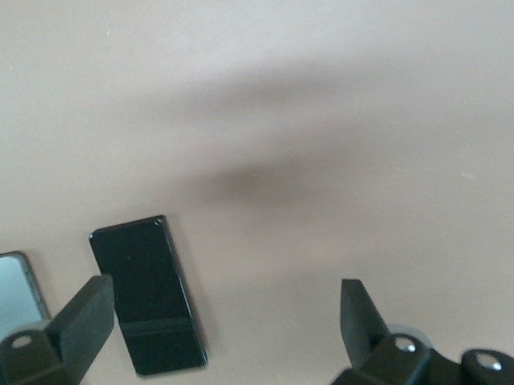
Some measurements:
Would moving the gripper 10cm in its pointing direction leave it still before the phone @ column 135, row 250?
yes

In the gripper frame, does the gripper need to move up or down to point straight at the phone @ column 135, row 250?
down

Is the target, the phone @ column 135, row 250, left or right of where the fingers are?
left

